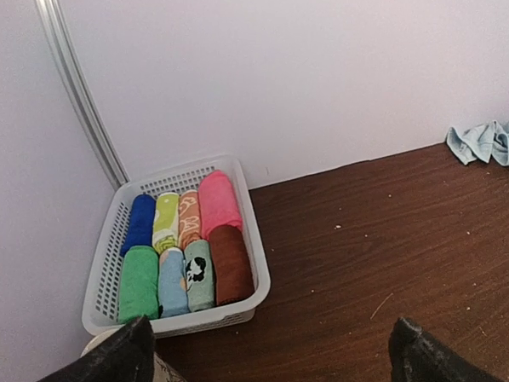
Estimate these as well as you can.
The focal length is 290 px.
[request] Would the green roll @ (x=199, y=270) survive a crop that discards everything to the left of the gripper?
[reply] no
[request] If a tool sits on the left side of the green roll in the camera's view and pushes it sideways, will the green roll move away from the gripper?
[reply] no
